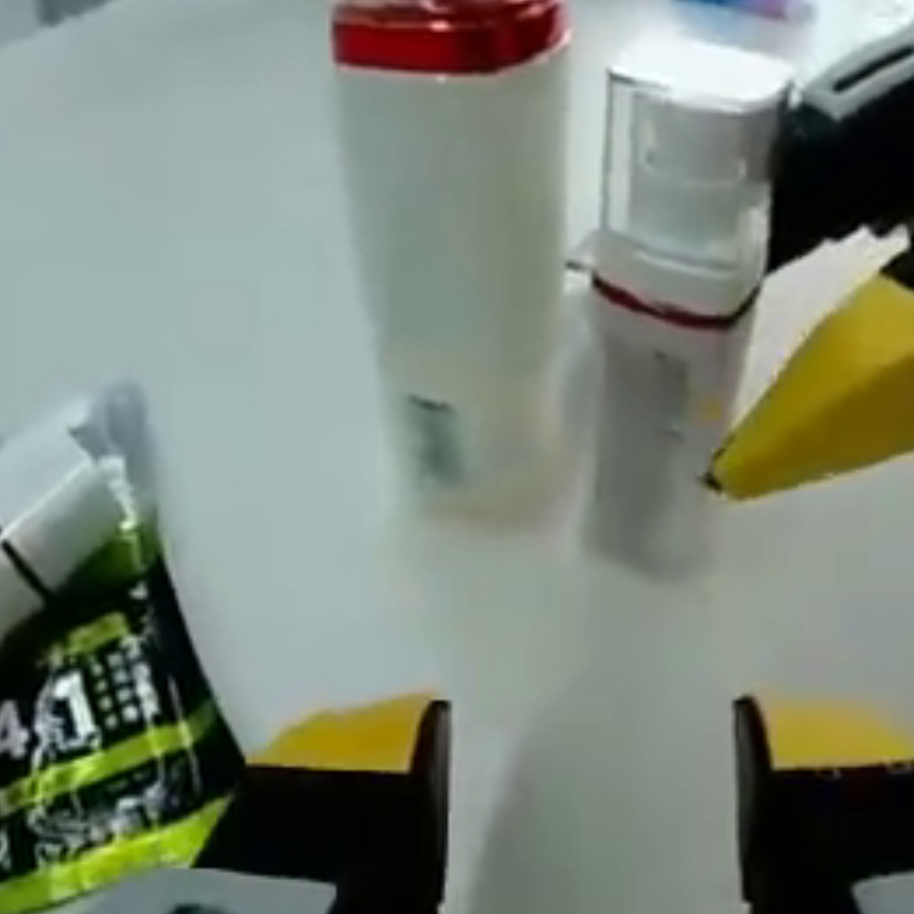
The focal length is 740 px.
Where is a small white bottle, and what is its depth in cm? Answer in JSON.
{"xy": [695, 110], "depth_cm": 10.6}
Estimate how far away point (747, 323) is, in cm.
13.1
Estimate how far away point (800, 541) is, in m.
0.190
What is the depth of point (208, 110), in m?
0.434
